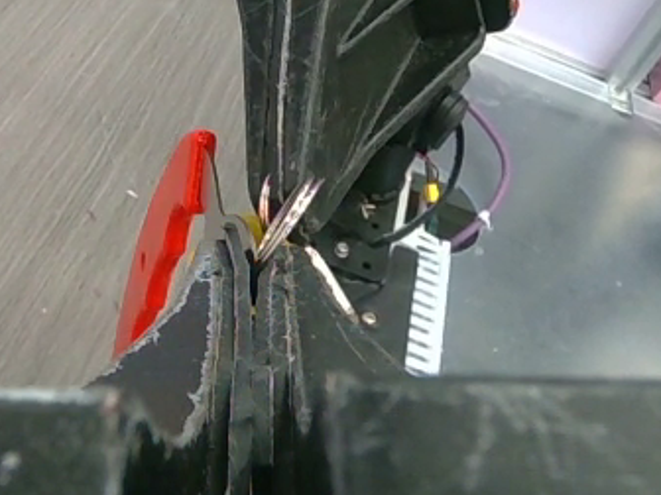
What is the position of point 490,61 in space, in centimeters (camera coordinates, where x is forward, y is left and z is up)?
(79.3, -16.5, 19.2)

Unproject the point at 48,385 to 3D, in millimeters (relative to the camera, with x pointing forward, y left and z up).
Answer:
(423, 155, -76)

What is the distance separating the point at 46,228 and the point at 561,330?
0.370 meters

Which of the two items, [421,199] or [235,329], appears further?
[421,199]

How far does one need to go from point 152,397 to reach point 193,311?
0.092 ft

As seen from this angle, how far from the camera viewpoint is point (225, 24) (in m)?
0.687

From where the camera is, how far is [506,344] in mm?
557

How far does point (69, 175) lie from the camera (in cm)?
51.8

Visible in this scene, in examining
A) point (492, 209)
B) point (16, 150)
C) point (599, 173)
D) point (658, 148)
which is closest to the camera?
point (16, 150)

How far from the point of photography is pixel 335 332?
9.8 cm

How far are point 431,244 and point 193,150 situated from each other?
0.428 m

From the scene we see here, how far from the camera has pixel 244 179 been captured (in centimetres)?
57.2

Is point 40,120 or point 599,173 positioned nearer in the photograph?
point 40,120

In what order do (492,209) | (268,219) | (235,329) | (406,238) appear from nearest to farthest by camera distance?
(235,329)
(268,219)
(406,238)
(492,209)

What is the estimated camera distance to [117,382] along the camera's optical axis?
81 millimetres

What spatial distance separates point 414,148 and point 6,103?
0.295 meters

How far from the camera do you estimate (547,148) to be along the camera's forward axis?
728mm

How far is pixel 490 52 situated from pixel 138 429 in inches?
31.76

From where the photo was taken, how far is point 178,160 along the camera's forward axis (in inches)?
7.40

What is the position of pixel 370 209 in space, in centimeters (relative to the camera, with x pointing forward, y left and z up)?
(58.0, -2.9, 2.9)

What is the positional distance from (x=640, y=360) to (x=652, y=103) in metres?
0.357

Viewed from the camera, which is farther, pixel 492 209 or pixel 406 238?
pixel 492 209

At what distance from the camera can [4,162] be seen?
0.506 metres
